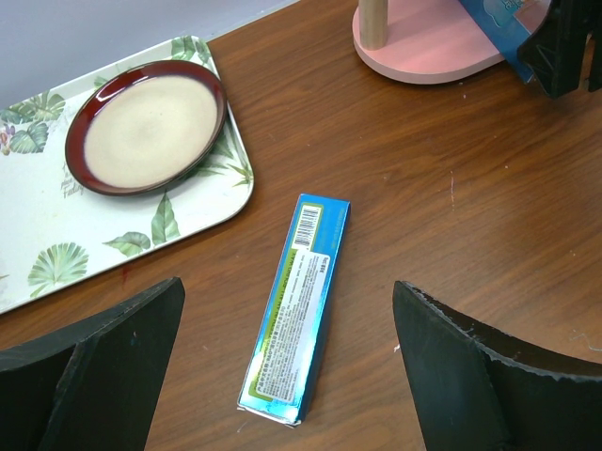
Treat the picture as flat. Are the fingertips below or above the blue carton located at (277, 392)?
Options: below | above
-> above
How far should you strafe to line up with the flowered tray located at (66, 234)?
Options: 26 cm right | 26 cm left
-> 26 cm left
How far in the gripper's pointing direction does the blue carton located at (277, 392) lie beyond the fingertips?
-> 1 cm
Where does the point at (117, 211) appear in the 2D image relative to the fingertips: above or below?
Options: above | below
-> above
